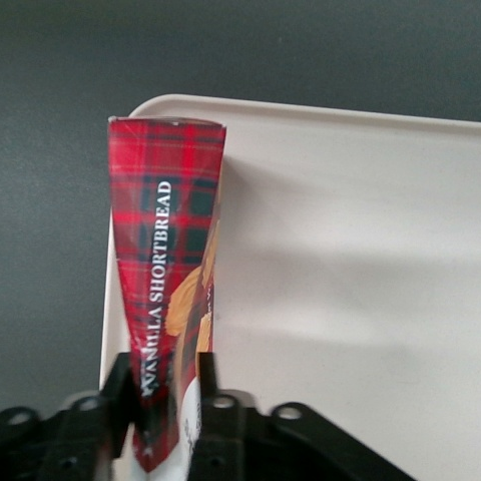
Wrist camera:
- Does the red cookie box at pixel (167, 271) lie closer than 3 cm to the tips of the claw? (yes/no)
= No
